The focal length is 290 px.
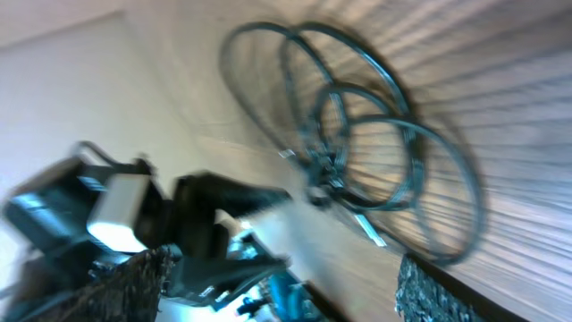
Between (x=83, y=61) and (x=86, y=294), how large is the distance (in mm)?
950

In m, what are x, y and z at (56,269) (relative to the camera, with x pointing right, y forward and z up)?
(-0.190, 0.240, -0.092)

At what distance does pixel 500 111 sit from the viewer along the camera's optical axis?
11.0 cm

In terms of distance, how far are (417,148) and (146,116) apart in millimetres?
875

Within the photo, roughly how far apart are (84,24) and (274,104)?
0.815m

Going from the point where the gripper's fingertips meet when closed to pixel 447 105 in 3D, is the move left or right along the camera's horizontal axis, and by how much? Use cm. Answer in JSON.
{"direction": "right", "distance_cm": 7.2}

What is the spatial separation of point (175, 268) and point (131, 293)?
0.491ft

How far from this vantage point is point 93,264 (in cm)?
25.6

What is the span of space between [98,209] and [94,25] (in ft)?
2.791

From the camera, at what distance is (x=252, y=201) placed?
247 millimetres

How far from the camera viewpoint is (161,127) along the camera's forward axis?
88.8 cm

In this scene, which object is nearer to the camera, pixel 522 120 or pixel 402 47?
pixel 522 120

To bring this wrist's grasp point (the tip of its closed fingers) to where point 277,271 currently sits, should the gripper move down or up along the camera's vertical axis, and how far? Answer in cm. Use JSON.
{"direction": "down", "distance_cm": 4.8}

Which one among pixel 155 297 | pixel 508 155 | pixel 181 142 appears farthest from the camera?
pixel 181 142

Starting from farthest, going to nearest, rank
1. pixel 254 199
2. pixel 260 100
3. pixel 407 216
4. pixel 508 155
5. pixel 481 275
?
pixel 260 100, pixel 254 199, pixel 407 216, pixel 481 275, pixel 508 155

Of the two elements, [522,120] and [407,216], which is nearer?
[522,120]

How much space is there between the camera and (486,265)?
0.520 ft

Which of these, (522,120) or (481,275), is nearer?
(522,120)

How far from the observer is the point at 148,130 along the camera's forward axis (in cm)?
87.7

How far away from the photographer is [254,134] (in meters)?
0.379

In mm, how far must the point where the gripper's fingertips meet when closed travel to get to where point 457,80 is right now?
100

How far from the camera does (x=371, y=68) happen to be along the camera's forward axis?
0.152 m

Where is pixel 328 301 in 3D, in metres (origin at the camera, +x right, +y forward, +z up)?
(0.087, 0.556, -0.273)

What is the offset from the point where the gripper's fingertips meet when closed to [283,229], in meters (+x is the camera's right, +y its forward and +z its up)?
(0.001, 0.444, -0.094)

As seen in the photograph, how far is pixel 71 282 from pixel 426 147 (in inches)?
11.50

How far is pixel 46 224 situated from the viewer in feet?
0.745

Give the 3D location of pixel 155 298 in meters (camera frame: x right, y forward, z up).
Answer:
(-0.038, 0.086, -0.041)
